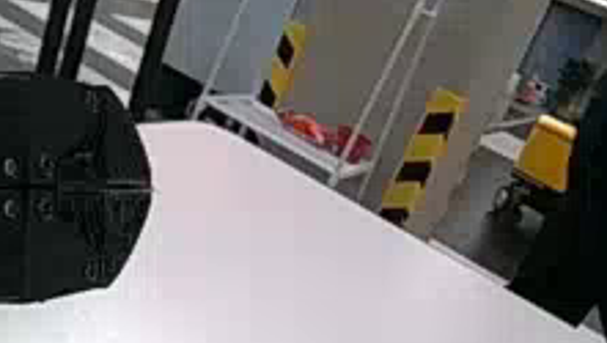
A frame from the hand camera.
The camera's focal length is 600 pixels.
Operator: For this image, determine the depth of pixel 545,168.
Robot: 373.7cm
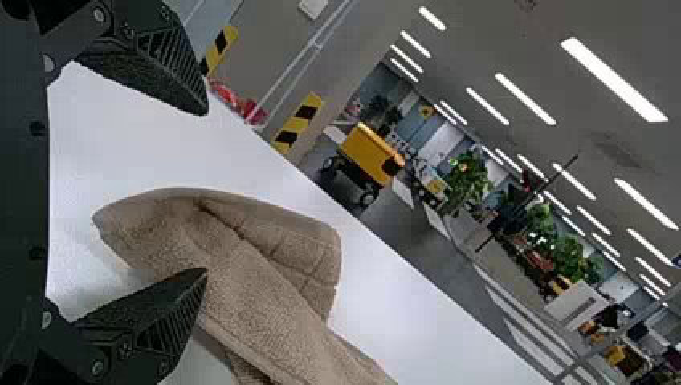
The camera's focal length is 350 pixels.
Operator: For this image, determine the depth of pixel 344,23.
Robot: 186.7cm
